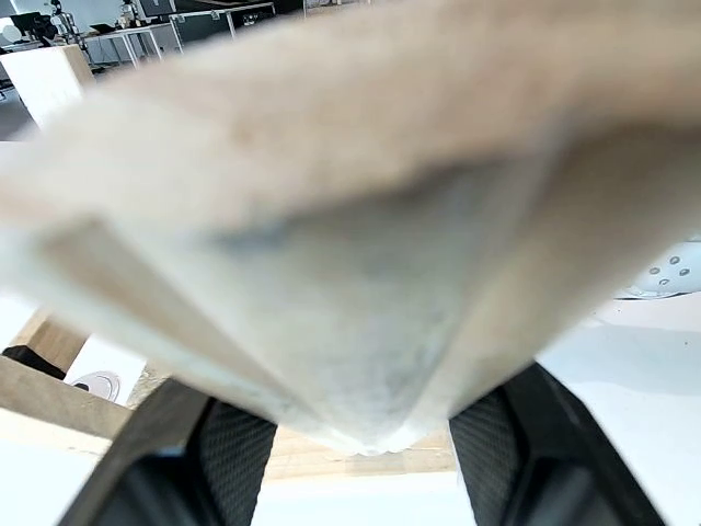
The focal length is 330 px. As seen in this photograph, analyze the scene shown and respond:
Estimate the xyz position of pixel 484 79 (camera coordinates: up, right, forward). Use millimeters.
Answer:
(29, 18, 46)

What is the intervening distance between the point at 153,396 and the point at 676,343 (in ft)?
1.215

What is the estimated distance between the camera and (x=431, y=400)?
2.69 inches

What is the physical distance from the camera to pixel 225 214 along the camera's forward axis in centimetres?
4.2

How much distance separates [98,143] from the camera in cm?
5.2

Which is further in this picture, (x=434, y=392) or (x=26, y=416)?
(x=26, y=416)

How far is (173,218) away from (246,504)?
2.43 inches

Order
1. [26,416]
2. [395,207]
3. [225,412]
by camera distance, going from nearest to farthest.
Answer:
[395,207] < [225,412] < [26,416]

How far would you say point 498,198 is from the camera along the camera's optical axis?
0.040 meters

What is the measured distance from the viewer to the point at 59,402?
0.123 meters

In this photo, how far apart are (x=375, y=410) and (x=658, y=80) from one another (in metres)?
0.069

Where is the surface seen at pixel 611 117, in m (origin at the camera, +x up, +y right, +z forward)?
(0.020, 0.030, 0.039)

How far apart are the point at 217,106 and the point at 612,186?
0.056 metres

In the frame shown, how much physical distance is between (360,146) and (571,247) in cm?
3.1

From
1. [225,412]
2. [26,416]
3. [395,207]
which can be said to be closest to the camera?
[395,207]

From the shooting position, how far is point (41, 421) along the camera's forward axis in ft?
0.379

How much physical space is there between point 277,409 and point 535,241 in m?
0.057

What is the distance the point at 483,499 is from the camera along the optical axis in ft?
0.222

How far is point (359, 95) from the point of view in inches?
1.94

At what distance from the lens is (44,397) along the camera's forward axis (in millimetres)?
118

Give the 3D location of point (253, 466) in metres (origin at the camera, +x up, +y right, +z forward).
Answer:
(-0.039, -0.023, 0.073)

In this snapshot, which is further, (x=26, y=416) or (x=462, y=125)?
(x=26, y=416)

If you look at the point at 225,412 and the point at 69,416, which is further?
the point at 69,416
